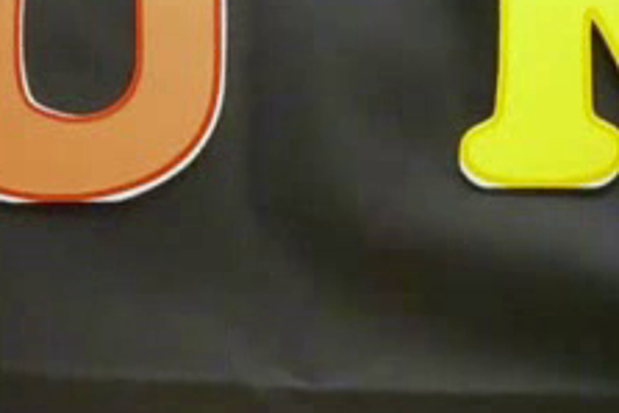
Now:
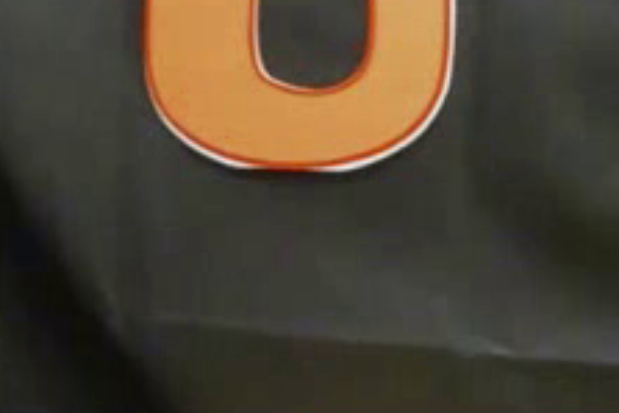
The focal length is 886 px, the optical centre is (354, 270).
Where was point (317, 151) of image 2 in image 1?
[91, 180]
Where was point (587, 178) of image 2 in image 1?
[374, 194]
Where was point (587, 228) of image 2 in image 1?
[377, 247]
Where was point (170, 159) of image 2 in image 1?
out of view
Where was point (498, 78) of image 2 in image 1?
[275, 92]
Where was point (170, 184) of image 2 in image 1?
out of view
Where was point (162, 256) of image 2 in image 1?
out of view
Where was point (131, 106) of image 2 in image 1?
out of view
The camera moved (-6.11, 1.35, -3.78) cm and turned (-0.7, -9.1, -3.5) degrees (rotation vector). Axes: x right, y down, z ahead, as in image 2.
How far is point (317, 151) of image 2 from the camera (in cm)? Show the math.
Same point in image 1: (91, 180)
Lens distortion: too large to triangulate
Depth by eye ~ 69.6 cm
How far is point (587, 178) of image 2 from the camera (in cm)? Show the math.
Same point in image 1: (374, 194)
Lens distortion: too large to triangulate
Depth by eye ~ 63.1 cm
